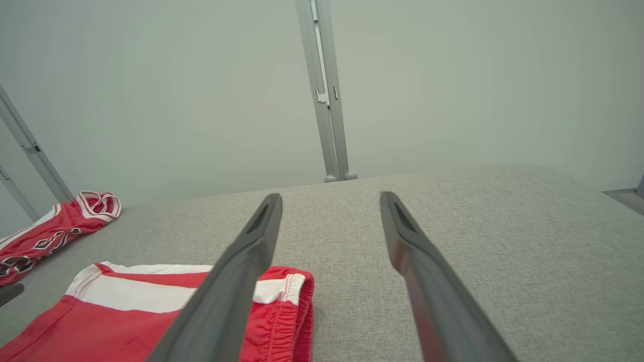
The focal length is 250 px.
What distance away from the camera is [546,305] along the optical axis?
208 millimetres

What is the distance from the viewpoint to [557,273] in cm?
23.2

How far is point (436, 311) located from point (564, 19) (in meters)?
0.854

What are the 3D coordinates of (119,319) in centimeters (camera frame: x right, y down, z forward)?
(-20.3, 14.0, 24.1)

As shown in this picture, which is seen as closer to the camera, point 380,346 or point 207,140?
point 380,346

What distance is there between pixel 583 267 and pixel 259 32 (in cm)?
72.6

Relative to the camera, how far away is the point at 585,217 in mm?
294

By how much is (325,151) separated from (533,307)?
0.608 metres

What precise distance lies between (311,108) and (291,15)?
22.9cm

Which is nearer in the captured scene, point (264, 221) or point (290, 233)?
point (264, 221)

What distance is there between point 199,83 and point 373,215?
617 millimetres

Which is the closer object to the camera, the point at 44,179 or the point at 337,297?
the point at 337,297

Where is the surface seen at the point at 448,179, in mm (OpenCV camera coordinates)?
(217, -1, 423)

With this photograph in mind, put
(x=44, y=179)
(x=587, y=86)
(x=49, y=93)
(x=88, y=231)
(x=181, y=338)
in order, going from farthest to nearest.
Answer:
(x=44, y=179), (x=49, y=93), (x=587, y=86), (x=88, y=231), (x=181, y=338)

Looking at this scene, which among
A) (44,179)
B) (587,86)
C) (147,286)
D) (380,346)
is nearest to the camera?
(380,346)

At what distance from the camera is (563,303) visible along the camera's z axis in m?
0.206

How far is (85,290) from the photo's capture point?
0.930ft

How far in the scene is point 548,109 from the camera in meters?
0.657

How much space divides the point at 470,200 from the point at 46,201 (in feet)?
4.259

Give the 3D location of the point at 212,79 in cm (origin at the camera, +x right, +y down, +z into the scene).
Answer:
(-29.9, -27.7, 67.3)

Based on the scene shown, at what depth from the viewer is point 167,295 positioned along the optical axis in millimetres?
260

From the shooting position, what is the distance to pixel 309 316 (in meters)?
0.214

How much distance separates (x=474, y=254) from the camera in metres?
0.266
